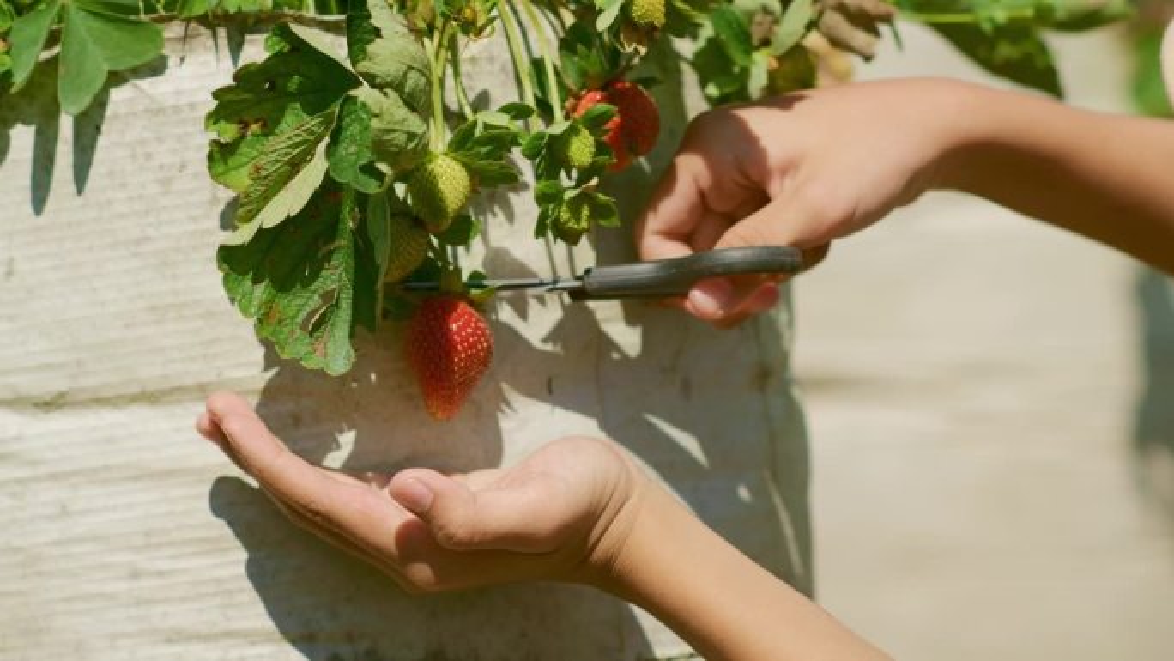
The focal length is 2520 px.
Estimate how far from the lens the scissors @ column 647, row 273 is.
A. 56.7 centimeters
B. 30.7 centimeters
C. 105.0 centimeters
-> C. 105.0 centimeters
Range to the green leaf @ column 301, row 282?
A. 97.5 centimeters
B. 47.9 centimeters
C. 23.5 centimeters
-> A. 97.5 centimeters
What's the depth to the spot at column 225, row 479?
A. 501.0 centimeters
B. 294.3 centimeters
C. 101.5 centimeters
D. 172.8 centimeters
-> C. 101.5 centimeters
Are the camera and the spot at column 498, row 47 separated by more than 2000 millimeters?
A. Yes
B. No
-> B. No
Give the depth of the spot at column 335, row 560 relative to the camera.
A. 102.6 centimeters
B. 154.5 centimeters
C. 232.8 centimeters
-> A. 102.6 centimeters
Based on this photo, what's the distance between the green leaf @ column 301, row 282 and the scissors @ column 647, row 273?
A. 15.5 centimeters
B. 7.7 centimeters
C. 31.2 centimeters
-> A. 15.5 centimeters
